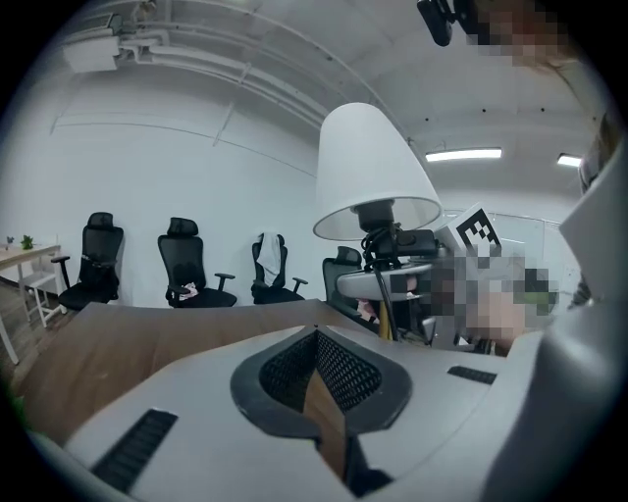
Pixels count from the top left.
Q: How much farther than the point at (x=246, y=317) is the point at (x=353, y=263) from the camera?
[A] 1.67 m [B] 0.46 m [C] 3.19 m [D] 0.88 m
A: D
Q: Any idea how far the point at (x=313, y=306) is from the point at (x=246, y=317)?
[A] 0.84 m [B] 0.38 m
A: B
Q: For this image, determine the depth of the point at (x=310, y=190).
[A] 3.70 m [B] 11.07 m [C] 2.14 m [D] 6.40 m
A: C
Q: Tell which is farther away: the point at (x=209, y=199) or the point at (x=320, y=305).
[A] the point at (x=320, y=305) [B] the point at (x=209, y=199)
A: B
